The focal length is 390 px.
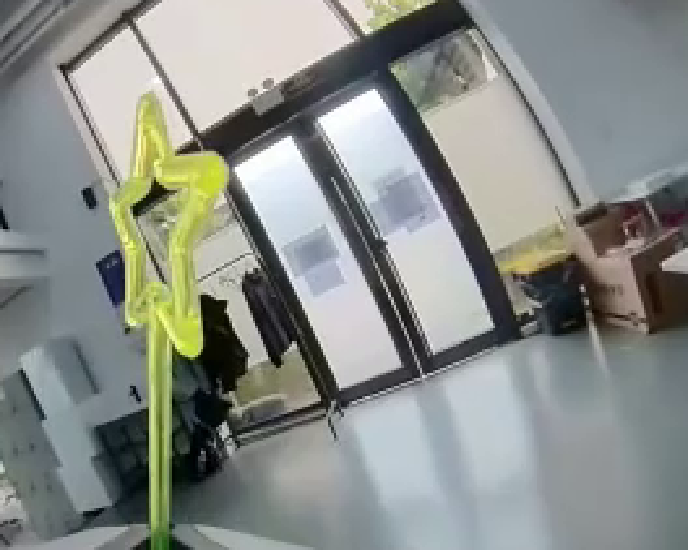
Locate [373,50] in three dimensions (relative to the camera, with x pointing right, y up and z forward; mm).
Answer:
(350, 1830, 3295)

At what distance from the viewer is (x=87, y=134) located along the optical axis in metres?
3.12

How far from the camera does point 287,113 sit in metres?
3.29

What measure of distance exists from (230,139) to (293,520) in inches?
115.44

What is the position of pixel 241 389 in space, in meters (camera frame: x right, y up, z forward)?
(-0.876, -1.032, 3.400)

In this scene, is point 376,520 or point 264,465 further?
point 264,465

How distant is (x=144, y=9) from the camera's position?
329.9 centimetres

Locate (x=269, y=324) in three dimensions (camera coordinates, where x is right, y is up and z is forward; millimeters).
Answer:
(-512, -349, 2805)

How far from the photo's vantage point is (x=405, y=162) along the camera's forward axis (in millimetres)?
3361

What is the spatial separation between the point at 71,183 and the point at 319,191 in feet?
7.37

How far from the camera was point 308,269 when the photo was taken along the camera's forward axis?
336.8 cm

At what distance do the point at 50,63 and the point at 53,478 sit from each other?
422.2cm

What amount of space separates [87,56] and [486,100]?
3740 millimetres

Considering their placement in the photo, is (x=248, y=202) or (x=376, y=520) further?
(x=248, y=202)

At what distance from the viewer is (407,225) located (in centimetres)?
336.6

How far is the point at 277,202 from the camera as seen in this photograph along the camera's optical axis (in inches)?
132.38

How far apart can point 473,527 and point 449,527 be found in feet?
0.32

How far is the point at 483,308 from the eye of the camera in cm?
337.2

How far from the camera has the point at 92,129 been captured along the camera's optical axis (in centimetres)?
323.6

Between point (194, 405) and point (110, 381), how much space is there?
2.968 feet
